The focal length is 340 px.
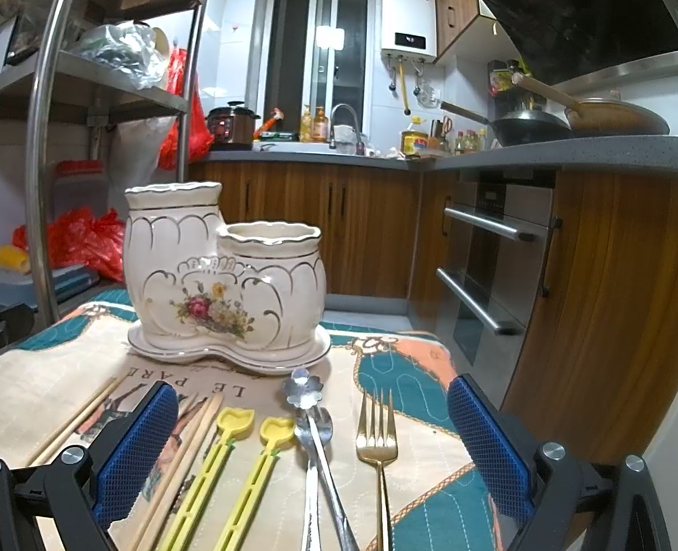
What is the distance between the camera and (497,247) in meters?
0.778

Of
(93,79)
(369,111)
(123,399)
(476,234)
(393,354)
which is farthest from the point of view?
(369,111)

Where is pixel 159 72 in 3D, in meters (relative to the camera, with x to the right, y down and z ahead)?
(-0.375, -0.446, 0.555)

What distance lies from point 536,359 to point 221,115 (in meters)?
1.731

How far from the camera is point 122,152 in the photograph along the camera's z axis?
0.854 meters

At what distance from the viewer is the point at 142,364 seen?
0.255 metres

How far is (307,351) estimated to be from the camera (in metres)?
0.272

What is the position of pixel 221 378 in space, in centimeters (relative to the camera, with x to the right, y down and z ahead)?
(-9.6, 8.4, 25.6)

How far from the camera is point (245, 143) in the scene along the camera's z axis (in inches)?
66.06

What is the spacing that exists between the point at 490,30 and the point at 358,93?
3.517 ft

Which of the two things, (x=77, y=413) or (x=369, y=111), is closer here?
(x=77, y=413)

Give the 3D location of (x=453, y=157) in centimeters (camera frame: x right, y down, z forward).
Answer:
(39.1, -39.8, 104.9)

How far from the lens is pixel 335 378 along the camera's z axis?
0.907 feet

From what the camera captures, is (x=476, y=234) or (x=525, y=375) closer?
(x=525, y=375)

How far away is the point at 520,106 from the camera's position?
4.613 feet

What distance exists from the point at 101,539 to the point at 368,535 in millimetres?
139

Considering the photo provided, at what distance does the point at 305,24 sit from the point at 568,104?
2.067 meters

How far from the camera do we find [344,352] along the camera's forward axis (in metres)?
0.319

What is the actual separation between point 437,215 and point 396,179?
361mm

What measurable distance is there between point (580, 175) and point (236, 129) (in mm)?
1621

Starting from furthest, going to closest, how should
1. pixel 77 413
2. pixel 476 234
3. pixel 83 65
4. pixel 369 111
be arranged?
1. pixel 369 111
2. pixel 476 234
3. pixel 83 65
4. pixel 77 413

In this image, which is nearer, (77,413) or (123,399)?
(77,413)

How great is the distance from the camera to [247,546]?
0.117 m
